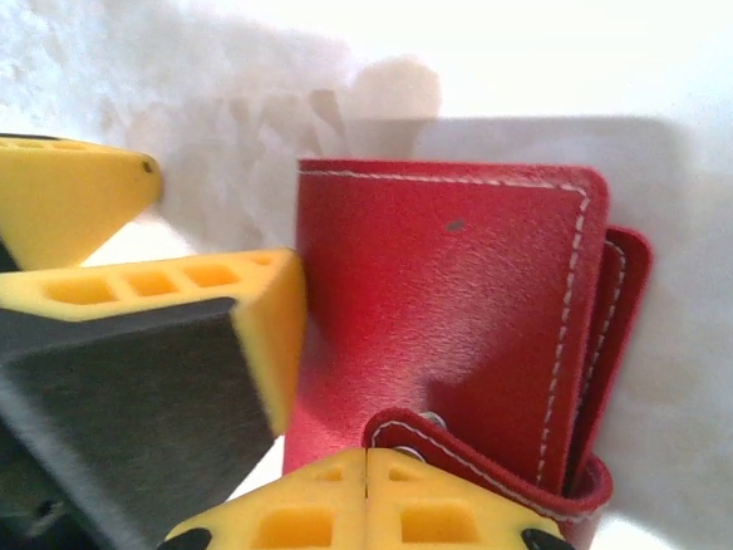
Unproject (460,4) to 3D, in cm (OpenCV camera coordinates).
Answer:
(1.8, -5.3, 9.7)

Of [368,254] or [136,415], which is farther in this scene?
[368,254]

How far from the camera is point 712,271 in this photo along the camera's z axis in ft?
0.25

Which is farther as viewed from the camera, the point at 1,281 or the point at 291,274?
the point at 291,274

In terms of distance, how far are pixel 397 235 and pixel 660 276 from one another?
0.148ft

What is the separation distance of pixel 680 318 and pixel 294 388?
0.07 m

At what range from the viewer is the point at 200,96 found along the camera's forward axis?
161 mm

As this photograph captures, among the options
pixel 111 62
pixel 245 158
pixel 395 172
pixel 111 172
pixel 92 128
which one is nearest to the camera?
pixel 395 172

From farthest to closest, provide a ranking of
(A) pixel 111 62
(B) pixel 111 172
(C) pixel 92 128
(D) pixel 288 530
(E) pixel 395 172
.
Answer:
1. (C) pixel 92 128
2. (A) pixel 111 62
3. (B) pixel 111 172
4. (E) pixel 395 172
5. (D) pixel 288 530

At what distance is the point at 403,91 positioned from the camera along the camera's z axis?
4.27 inches

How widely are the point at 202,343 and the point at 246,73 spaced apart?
94mm

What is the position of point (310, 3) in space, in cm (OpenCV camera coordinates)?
(-1.4, -6.7, 12.3)

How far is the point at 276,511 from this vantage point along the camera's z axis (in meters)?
0.07

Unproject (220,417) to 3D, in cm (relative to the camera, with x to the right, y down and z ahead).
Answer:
(-2.6, 2.6, 8.9)

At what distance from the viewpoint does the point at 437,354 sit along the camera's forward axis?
0.302 feet

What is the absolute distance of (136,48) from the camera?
18.4 cm

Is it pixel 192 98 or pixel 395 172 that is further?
pixel 192 98

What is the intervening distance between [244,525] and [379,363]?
4.3 cm

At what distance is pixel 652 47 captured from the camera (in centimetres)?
7.7

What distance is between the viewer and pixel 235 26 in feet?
0.47

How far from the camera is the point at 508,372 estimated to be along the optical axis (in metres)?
0.08

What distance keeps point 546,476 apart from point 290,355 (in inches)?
2.10
